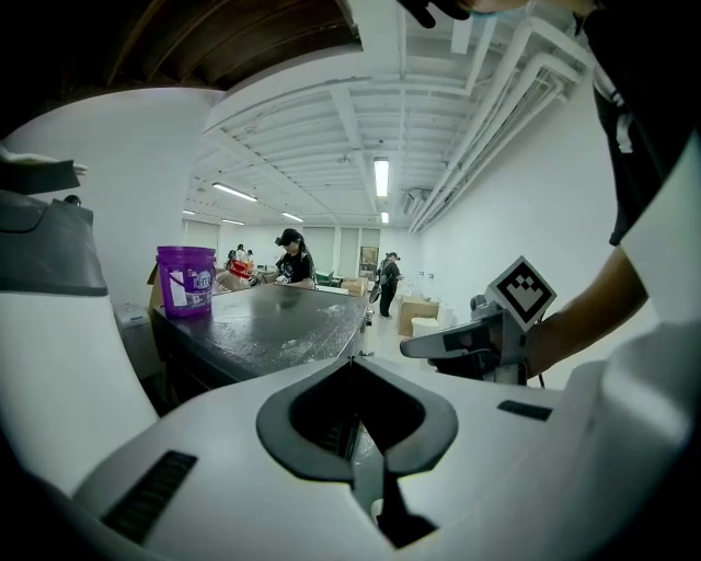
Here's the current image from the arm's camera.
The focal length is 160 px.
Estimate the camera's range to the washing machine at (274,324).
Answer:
37.0 cm or so.
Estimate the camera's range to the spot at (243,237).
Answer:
480.8 cm or so.
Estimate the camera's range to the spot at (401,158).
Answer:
214.1 cm or so.
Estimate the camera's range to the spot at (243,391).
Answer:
6.1 cm or so.
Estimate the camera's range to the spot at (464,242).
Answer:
225.7 cm or so.
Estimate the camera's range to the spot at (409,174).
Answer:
258.9 cm or so.
